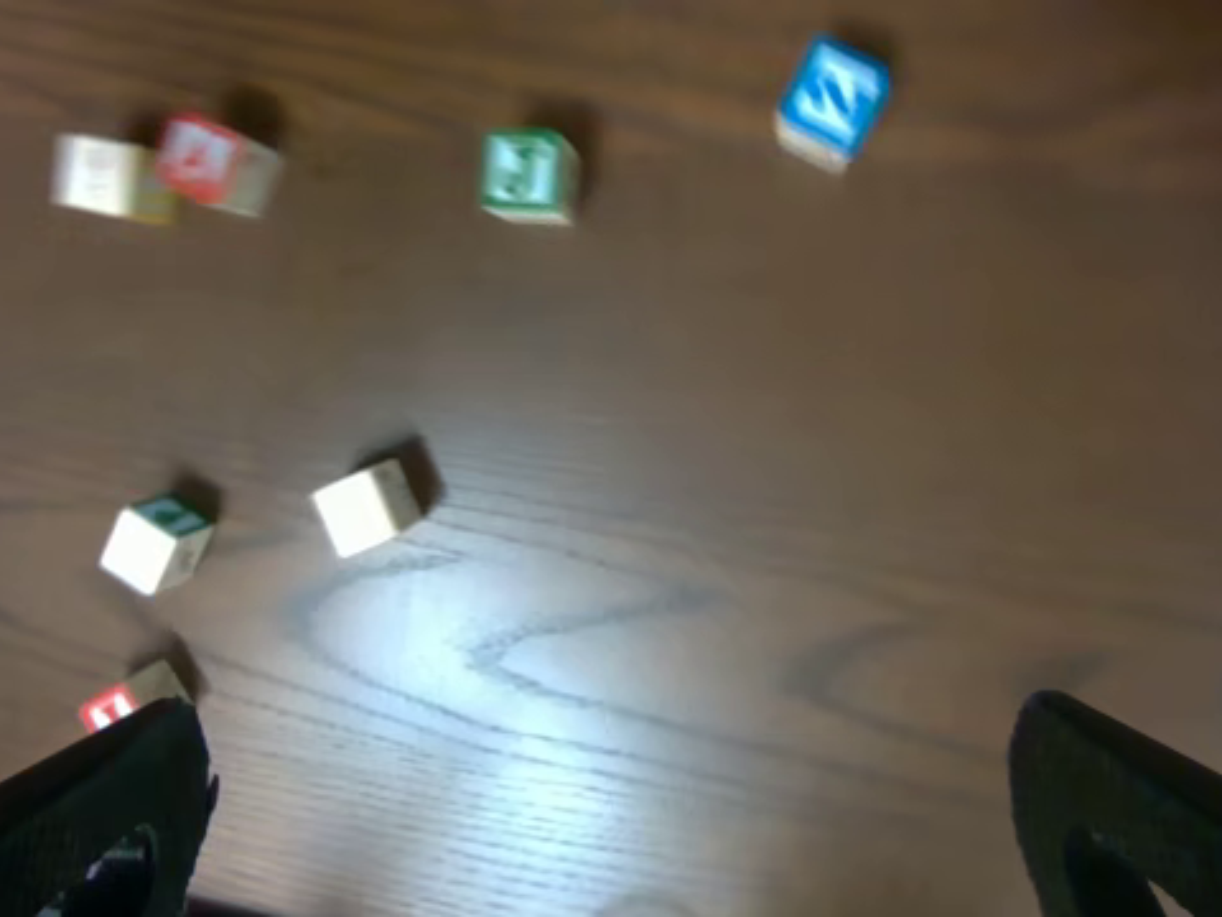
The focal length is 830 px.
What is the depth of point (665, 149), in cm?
33.2
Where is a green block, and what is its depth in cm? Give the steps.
Pixel: (533, 164)
Edge pixels: (527, 219), (534, 127)
Span in pixels = sqrt((534 - 527)^2 + (219 - 127)^2) = 92 px
Physical span: about 3.4 cm
Depth = focal length * physical span / span in pixels = 830 * 3.4 / 92 = 30.7 cm
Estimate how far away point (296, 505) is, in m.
0.382
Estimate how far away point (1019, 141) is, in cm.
31.0
